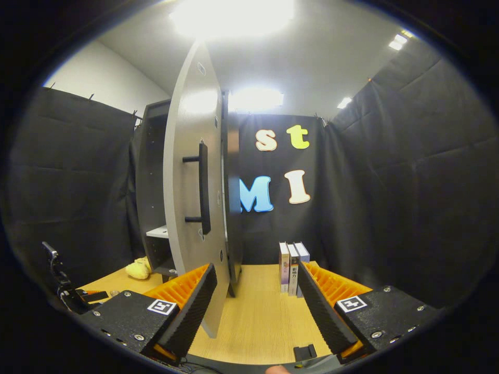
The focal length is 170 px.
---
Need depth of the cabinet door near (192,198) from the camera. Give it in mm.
approximately 252 millimetres
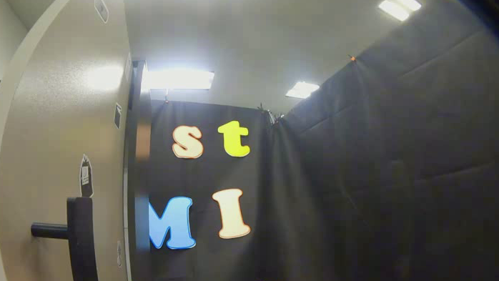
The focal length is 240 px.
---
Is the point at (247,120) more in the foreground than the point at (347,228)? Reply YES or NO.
NO
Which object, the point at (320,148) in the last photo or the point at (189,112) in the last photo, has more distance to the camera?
the point at (189,112) in the last photo
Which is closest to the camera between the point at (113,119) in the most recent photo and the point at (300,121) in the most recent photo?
the point at (113,119) in the most recent photo
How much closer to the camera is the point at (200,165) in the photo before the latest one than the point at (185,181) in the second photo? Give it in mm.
914 millimetres
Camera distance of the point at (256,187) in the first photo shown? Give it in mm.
approximately 1238 millimetres
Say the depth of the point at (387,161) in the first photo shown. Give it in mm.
approximately 611 millimetres
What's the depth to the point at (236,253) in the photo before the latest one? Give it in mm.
approximately 608 millimetres
